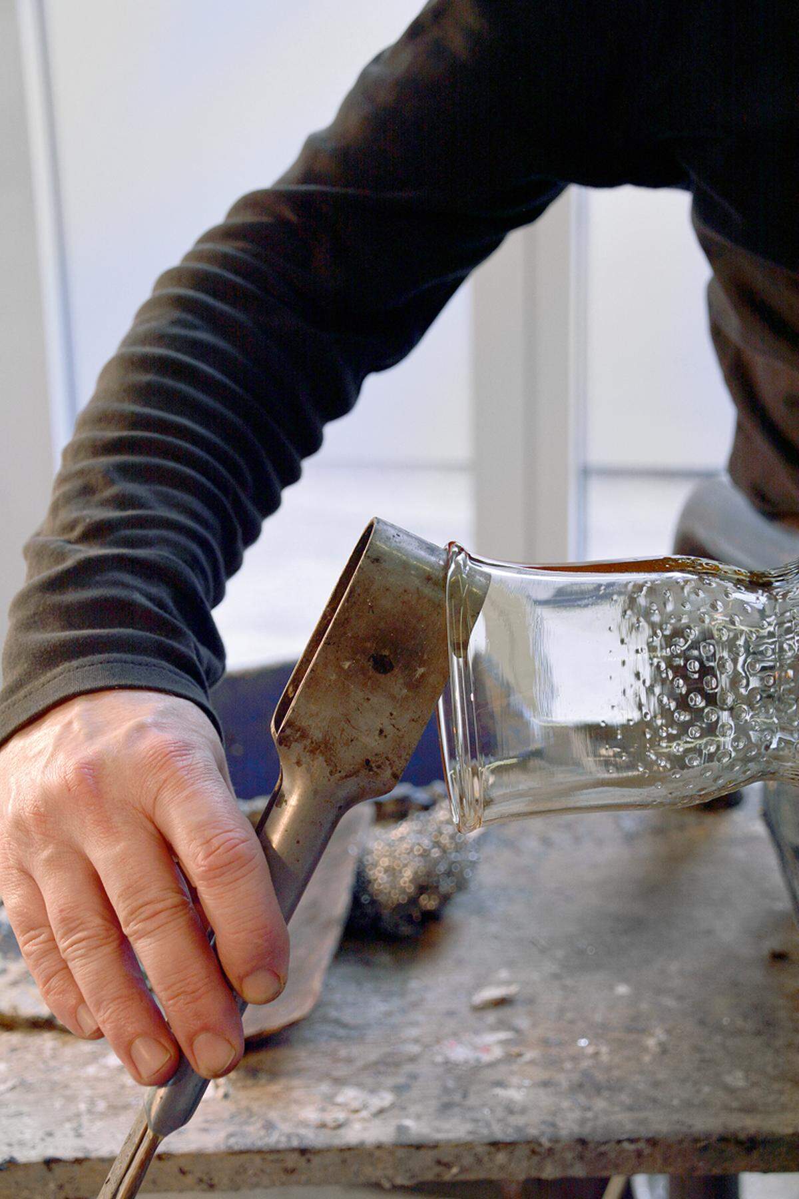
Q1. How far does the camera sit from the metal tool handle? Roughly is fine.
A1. Looks like 66 centimeters.

